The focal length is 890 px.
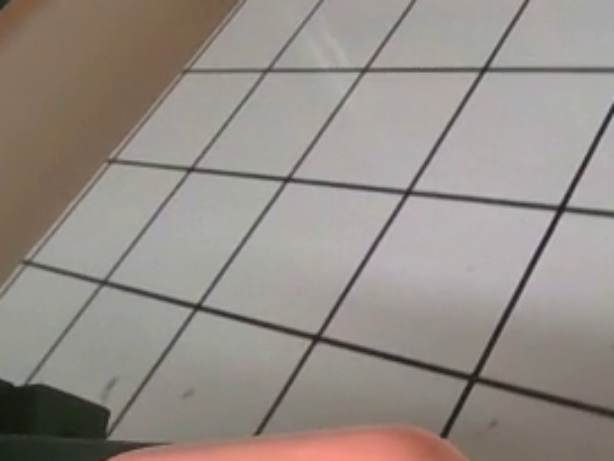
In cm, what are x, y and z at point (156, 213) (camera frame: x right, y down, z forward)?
(-10.0, -1.1, 63.1)

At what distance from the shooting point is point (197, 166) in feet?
2.117

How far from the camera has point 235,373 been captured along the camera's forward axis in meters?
0.481

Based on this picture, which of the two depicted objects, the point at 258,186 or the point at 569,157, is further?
the point at 258,186

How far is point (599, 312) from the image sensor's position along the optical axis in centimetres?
37.8

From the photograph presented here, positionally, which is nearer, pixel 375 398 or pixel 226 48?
pixel 375 398

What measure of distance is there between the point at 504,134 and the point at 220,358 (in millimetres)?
199

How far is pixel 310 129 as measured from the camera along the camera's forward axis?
1.964 feet

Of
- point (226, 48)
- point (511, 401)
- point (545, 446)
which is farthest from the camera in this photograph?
point (226, 48)

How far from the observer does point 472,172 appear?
484 mm

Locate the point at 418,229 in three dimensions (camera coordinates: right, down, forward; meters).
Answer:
(0.061, -0.001, 0.478)

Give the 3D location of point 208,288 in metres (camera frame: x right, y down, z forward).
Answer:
(-0.057, 0.034, 0.544)

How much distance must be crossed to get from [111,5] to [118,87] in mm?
69

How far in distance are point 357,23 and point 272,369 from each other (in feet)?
0.989

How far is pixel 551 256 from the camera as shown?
415 mm

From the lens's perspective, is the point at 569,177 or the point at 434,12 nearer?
the point at 569,177

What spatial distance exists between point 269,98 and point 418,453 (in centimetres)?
56.9

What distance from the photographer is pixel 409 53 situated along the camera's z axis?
1.963ft

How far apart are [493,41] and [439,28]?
0.179ft

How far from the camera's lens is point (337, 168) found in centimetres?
55.4

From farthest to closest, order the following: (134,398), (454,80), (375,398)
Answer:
(454,80) → (134,398) → (375,398)

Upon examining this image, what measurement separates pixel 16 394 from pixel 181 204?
43.3cm

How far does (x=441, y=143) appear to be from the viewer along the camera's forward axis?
0.516 m
